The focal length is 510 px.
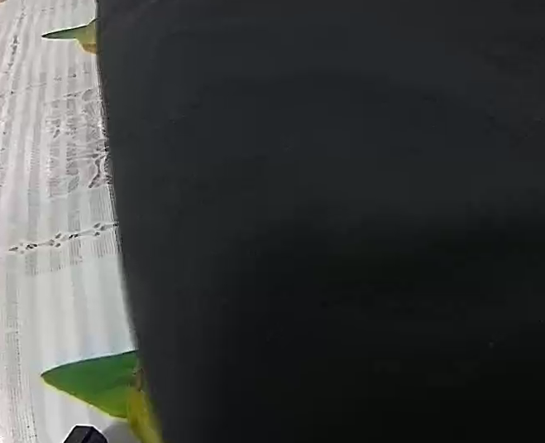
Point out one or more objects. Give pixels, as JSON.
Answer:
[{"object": "large black garment", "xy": [430, 221]}]

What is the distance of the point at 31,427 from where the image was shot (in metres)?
0.123

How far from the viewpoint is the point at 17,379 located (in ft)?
0.438

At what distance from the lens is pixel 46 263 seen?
0.545 ft

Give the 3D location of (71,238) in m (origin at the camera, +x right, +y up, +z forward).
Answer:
(-0.073, -0.005, 0.174)

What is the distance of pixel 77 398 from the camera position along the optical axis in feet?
0.428

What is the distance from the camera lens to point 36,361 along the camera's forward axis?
0.139 meters

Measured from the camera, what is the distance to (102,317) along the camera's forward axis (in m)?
0.151

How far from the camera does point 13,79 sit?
0.258m

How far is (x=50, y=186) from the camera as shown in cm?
19.4

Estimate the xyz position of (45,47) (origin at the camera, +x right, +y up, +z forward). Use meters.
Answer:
(-0.140, 0.113, 0.283)
